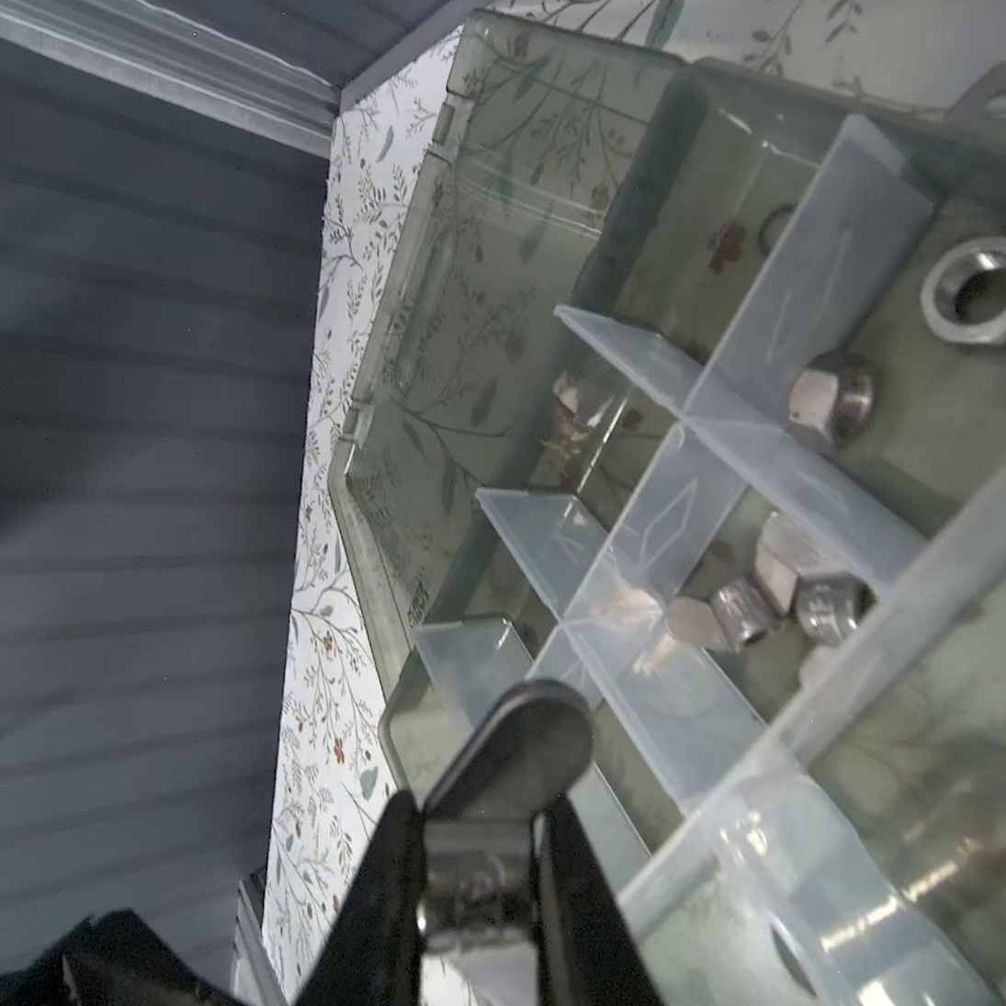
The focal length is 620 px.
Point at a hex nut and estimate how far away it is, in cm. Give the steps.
Position in the image: (836, 386)
Opposite edges: (809, 445), (855, 354)
Size in the image = √((855 − 809)² + (445 − 354)²) = 102 px
True size ≈ 2.6 cm
Depth = focal length × true size / size in the image = 620 × 2.6 / 102 = 15.8 cm
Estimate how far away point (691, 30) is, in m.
0.235
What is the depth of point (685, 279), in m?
0.228
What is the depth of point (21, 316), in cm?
48.3
